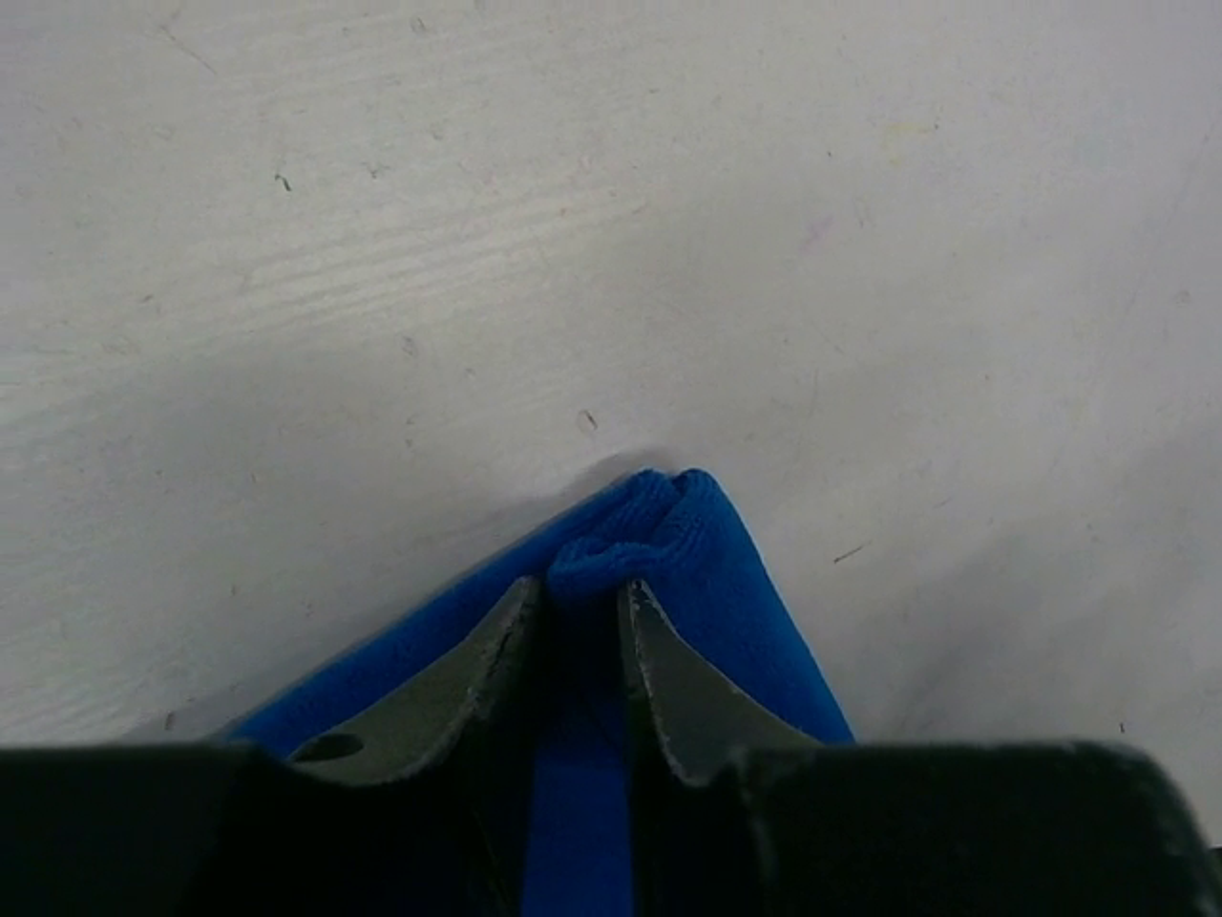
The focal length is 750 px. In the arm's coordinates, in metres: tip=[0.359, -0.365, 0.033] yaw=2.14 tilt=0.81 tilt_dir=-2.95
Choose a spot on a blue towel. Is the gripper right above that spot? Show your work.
Blue towel: at (673, 533)
Spot straight below the gripper: (576, 582)
Error right in the picture ≈ 0.025 m
Error up in the picture ≈ 0.008 m
Picture right, in the arm's axes = (cos(yaw), sin(yaw)) = (cos(2.14), sin(2.14)) = (-0.539, 0.842)
Picture up, in the arm's axes = (-sin(yaw), cos(yaw)) = (-0.842, -0.539)
Move = error right × picture right + error up × picture up = 0.025 × (-0.539, 0.842) + 0.008 × (-0.842, -0.539) = (-0.020, 0.017) m
Goal = tip + move = (0.359, -0.365) + (-0.020, 0.017) = (0.339, -0.348) m
Distance to move = √((-0.020)² + 0.017²) = 0.026 m
Lined up (within 0.02 m)? 0.026 ≥ 0.02, so no
